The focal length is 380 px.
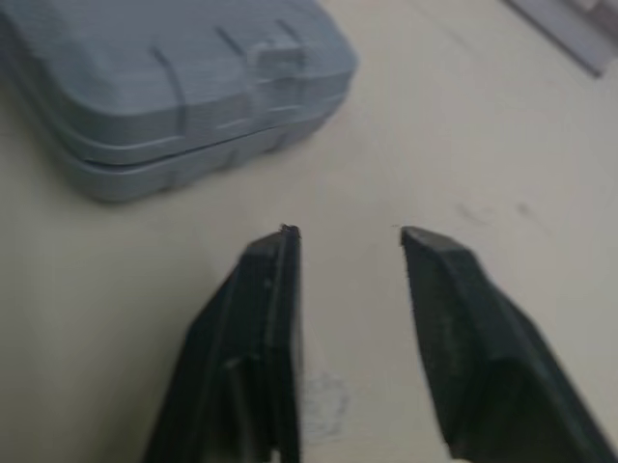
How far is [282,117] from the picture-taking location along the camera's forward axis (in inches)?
5.50

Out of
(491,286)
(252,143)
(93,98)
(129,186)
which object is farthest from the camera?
(252,143)

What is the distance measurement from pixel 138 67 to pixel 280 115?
0.169 feet

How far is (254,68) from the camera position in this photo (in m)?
0.121

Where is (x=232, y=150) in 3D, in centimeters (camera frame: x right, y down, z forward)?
(-2.8, -2.9, 13.5)

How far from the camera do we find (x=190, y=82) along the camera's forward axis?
4.17 inches

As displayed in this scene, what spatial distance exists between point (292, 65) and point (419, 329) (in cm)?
9.7

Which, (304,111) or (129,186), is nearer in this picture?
(129,186)

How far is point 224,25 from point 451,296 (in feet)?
0.366

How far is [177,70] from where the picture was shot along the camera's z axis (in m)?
0.105

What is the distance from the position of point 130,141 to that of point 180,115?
0.048 ft

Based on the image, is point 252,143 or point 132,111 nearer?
point 132,111

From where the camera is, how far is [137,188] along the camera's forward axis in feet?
0.379

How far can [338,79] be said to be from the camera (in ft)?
0.487

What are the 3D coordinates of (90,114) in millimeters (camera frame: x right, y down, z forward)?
(-53, -29, 91)

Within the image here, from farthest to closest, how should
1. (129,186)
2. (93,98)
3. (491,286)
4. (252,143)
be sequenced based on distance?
(252,143) → (129,186) → (93,98) → (491,286)

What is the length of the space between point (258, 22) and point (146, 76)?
5.3 centimetres

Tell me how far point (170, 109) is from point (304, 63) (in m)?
0.057

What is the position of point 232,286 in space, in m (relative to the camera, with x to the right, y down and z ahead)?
(-0.014, 0.010, 0.068)

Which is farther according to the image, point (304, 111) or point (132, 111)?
point (304, 111)

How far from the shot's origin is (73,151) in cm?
10.3

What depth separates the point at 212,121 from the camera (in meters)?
0.115

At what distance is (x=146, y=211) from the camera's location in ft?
0.413
